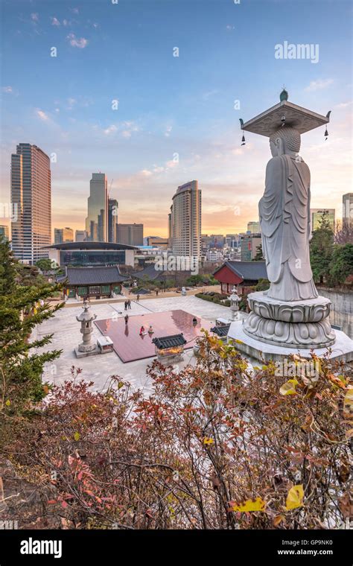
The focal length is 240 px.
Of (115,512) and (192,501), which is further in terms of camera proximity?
(192,501)

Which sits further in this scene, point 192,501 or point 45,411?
point 45,411

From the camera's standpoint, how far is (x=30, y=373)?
4.55m

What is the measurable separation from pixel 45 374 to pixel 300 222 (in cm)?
978

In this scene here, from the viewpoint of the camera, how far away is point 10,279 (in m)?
10.1

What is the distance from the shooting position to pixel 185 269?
122 feet

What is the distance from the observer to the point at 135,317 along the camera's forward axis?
698 inches

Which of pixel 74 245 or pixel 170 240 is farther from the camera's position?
pixel 170 240

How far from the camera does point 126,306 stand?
1970 centimetres

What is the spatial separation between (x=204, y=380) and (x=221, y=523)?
0.94 m

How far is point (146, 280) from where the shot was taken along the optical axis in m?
31.2

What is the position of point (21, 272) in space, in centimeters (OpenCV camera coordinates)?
(-1096, -71, 1694)

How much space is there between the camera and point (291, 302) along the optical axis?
561 centimetres

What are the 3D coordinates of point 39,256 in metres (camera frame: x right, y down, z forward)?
(-30.85, -5.94, 53.88)

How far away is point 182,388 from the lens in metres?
2.49

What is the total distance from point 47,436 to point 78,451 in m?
0.58

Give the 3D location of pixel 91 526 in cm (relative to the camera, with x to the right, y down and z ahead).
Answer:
(-58, 165, 162)

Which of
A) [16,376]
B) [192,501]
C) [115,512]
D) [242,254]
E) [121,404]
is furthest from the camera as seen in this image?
[242,254]

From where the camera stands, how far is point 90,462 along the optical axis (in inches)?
86.4

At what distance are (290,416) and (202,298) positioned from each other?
22.3m

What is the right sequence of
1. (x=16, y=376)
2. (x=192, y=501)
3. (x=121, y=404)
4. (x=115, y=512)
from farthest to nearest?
(x=16, y=376), (x=121, y=404), (x=192, y=501), (x=115, y=512)

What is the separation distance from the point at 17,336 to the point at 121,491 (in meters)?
3.69

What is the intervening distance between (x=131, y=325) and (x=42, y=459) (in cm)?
1344
